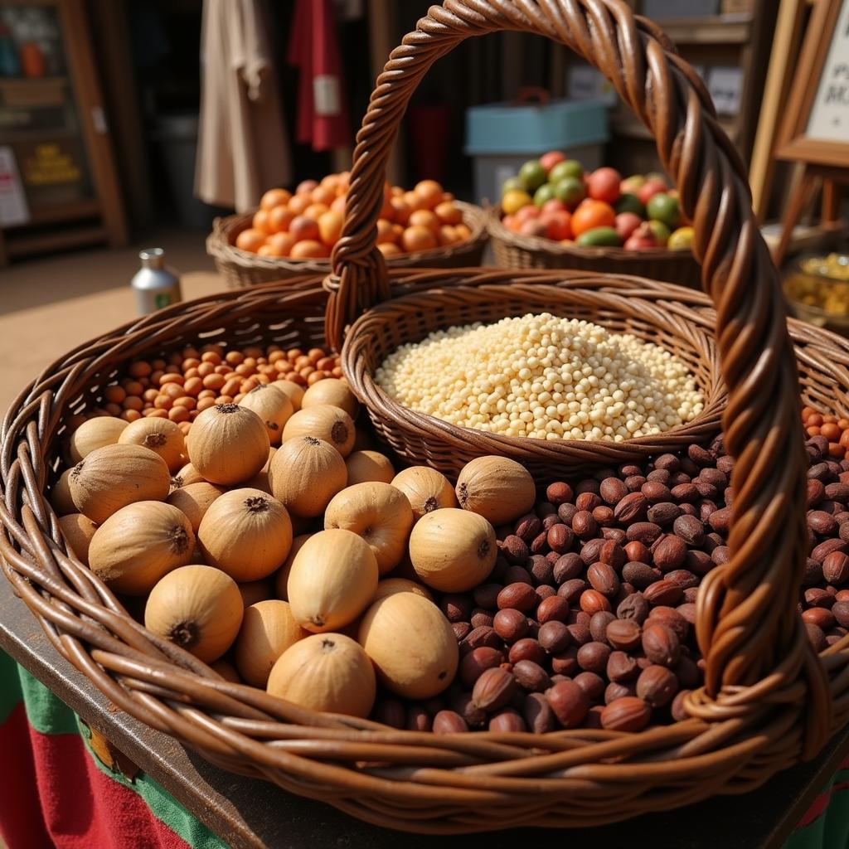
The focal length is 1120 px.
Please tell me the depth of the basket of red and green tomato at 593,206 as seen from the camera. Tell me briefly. 141.0 centimeters from the camera.
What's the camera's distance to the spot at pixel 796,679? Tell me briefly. It's roughly 72.5 centimeters from the lens.
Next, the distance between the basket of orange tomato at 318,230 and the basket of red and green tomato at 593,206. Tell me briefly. Just about 34.7 centimeters.
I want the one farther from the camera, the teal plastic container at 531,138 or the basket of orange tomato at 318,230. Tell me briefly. It's the teal plastic container.
